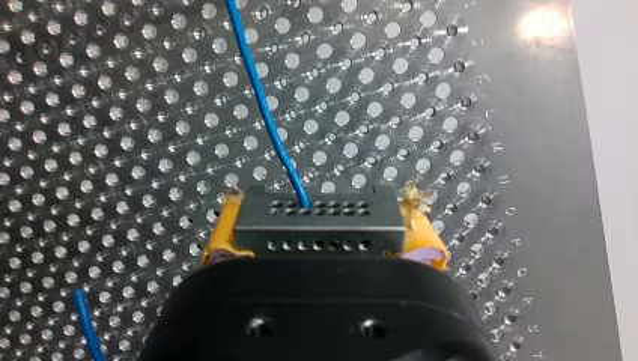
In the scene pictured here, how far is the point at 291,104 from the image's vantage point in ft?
0.90

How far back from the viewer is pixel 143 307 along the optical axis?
1.071 ft

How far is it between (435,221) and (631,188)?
112 mm

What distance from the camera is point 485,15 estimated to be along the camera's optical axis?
247 mm

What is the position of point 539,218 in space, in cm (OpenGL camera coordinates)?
(13.2, -2.0, -27.0)

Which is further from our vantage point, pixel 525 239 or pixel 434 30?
pixel 525 239

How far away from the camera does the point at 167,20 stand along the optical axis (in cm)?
27.3

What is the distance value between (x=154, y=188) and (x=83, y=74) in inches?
3.33

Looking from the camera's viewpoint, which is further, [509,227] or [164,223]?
[164,223]

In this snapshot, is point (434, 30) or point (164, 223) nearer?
point (434, 30)

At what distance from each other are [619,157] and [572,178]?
0.092ft

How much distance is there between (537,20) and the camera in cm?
24.4

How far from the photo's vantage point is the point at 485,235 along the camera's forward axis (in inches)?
10.91

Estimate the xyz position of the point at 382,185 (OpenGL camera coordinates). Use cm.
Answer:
(4.1, 0.0, -28.0)

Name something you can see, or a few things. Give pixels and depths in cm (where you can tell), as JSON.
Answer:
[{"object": "blue cable", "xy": [267, 113]}, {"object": "table", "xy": [468, 151], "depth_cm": 26.6}, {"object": "connector", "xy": [316, 218]}]

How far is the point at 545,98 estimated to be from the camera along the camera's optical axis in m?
0.25

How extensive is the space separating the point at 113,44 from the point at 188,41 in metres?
0.05

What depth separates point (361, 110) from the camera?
27.0 centimetres
